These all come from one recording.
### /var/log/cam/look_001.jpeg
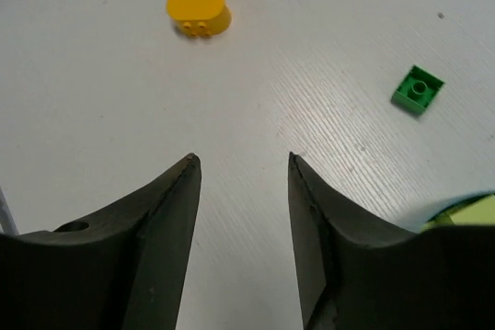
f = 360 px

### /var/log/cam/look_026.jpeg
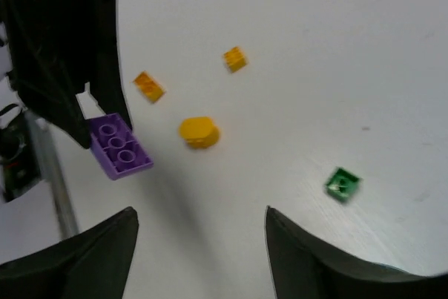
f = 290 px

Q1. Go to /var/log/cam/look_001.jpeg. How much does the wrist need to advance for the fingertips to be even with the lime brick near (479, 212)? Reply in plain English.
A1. The lime brick near (479, 212): 1.7 cm.

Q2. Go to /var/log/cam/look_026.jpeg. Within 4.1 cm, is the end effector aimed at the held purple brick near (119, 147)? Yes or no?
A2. no

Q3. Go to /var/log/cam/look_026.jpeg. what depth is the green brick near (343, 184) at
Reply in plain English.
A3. It's about 37.1 cm away.

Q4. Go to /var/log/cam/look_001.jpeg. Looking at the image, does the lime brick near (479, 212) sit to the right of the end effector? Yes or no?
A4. yes

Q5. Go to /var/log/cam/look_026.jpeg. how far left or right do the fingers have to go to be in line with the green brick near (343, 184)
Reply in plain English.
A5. 17.1 cm to the right, more or less.

